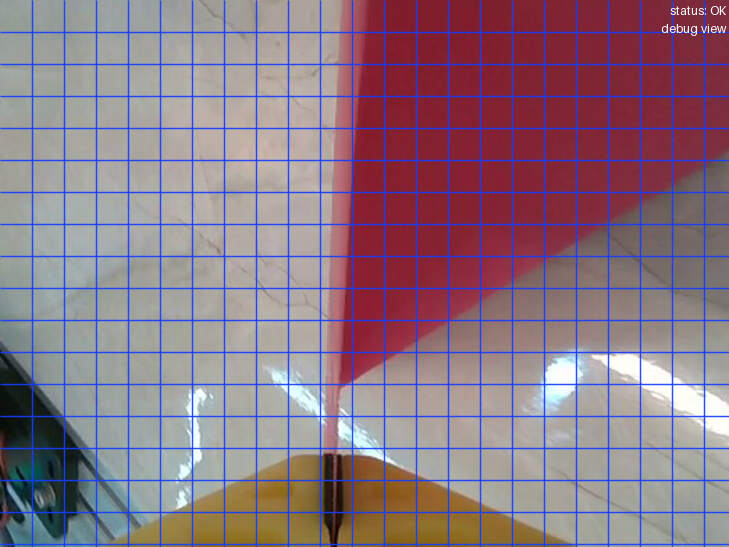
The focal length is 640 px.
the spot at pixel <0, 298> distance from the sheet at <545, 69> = 13.0 inches
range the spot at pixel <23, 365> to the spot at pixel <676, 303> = 13.3 inches
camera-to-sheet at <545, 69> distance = 4.8 inches
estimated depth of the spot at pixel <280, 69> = 6.7 inches
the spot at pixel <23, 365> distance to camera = 13.6 inches
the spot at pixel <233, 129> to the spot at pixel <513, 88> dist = 3.6 inches
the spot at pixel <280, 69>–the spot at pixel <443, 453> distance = 4.3 inches
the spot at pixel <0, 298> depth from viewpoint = 13.6 inches
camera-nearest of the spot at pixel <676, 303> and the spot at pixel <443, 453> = The spot at pixel <676, 303>
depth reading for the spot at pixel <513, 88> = 4.9 inches
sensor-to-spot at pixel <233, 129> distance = 7.4 inches
